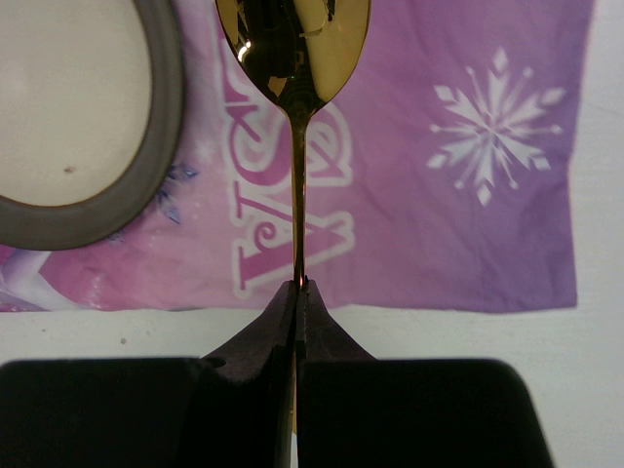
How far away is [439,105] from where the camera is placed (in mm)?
208

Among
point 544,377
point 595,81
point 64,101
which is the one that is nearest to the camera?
point 595,81

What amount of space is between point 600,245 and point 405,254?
0.116 metres

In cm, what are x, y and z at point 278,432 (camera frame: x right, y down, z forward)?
(-0.6, 3.1, 6.1)

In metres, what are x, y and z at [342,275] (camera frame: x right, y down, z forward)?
(0.017, 0.023, 0.234)

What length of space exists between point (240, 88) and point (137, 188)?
0.279 feet

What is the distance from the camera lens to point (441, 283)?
0.739 ft

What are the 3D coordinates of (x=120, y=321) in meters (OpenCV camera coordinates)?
(-0.148, 0.065, 0.292)

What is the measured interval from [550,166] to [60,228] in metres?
0.295

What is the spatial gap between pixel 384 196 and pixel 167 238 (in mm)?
141

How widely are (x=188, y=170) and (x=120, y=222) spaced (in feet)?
0.171

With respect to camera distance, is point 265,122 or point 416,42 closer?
point 416,42

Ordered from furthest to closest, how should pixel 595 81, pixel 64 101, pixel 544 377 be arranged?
pixel 544 377 > pixel 64 101 > pixel 595 81

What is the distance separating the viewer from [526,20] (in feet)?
0.628

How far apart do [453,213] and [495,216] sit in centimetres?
2.3

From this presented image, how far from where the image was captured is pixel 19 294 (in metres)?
0.273

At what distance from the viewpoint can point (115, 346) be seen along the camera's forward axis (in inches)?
11.84

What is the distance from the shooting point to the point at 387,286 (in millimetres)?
231

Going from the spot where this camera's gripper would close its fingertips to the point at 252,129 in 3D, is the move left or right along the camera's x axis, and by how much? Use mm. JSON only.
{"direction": "left", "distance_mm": 31}

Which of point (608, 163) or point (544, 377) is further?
point (544, 377)

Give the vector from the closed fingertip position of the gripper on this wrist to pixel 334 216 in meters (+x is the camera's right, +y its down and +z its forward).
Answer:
(0.018, -0.031, 0.081)

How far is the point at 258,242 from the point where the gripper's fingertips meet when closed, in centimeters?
9.6

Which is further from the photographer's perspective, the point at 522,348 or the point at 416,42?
the point at 522,348

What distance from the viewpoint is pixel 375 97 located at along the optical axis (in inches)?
8.30

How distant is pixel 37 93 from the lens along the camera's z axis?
23.5 centimetres

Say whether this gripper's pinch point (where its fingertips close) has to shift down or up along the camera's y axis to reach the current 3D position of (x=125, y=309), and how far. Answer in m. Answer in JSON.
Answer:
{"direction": "down", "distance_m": 0.032}

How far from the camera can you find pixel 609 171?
0.213 metres
